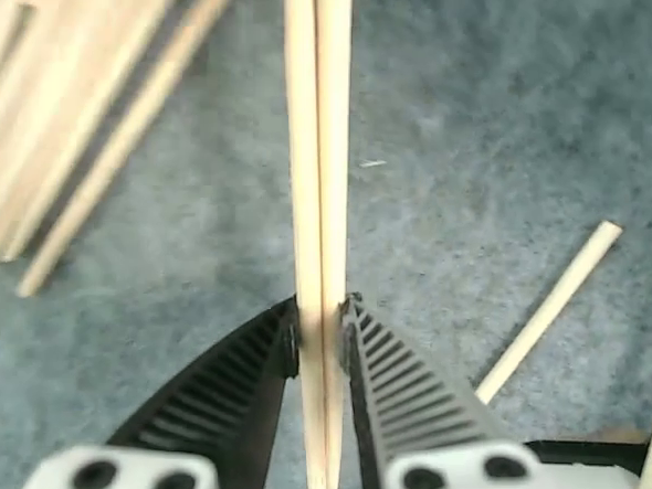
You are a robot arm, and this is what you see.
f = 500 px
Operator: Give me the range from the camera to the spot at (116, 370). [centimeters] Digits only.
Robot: 18.4
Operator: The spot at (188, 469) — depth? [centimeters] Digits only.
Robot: 7.3
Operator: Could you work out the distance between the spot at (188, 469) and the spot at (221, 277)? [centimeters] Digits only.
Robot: 9.7
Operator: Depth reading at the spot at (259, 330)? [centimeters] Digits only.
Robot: 11.8
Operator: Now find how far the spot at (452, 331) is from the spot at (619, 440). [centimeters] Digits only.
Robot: 7.5
